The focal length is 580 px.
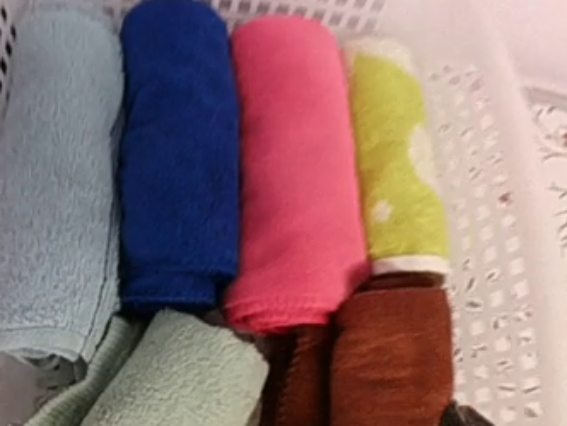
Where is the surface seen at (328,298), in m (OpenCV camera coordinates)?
(0.019, 0.035, 0.240)

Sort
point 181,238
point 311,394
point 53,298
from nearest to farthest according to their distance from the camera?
point 53,298
point 181,238
point 311,394

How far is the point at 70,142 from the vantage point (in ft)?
0.752

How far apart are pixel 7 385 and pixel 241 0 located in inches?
8.97

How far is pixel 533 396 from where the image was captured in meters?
0.223

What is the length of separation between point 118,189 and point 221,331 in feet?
0.248

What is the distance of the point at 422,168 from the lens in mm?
278

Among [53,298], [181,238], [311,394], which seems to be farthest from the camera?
[311,394]

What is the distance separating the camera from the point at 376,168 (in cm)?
27.7

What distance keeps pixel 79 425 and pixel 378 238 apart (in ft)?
0.497

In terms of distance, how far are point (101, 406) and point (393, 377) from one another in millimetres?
116

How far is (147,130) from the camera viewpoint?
0.806ft

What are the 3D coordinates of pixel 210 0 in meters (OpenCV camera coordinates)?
(-0.037, -0.112, 0.293)

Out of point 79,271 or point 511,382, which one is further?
point 511,382

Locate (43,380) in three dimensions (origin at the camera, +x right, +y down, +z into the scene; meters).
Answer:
(-0.110, 0.082, 0.251)

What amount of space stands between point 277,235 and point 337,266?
0.029 m

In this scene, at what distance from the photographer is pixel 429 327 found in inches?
9.43

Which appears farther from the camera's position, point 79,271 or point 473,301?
point 473,301

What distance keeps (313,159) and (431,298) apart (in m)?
0.080

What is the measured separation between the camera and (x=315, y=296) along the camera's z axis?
236 mm

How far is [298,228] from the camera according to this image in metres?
0.243

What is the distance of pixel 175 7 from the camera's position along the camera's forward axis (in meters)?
0.271

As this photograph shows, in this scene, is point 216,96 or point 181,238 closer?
point 181,238
